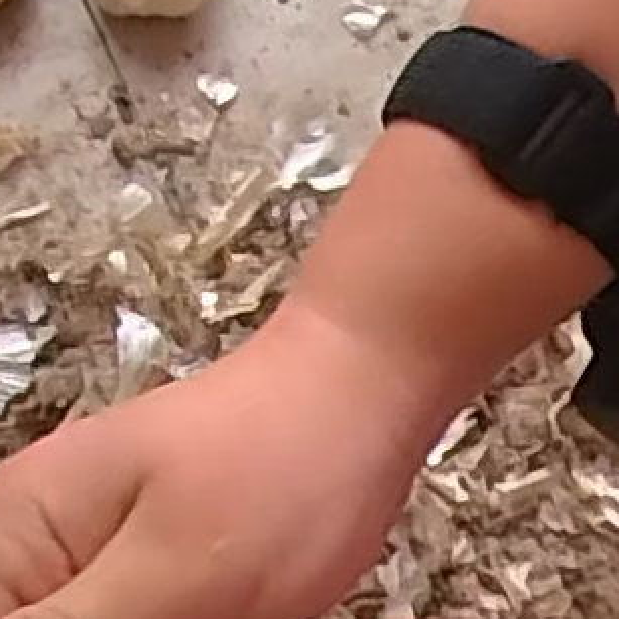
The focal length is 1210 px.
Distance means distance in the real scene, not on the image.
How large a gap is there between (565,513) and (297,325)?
249 millimetres

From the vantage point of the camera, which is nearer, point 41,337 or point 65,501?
point 65,501

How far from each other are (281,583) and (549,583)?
0.251 meters

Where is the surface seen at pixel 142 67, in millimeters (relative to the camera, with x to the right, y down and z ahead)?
(-71, -103, 506)

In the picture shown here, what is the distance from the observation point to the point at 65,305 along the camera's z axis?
467mm

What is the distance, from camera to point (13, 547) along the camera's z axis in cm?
22.0

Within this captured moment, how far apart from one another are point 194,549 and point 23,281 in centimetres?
27.3

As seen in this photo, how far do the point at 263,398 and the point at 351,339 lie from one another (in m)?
0.022

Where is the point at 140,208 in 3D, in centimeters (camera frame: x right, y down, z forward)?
(-6.8, -4.0, 48.3)

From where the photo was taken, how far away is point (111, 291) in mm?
472

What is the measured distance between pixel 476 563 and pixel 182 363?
0.128m

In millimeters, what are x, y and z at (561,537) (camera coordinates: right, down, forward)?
(90, 81, 457)

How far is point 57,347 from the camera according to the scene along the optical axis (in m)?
0.465

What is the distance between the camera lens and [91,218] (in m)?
0.485

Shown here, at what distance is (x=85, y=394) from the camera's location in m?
0.443

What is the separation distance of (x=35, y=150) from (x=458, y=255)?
29.4 cm

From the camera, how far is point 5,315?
46.7 cm

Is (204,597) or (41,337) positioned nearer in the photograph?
(204,597)

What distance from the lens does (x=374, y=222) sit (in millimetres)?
242

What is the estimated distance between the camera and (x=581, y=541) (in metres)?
0.458
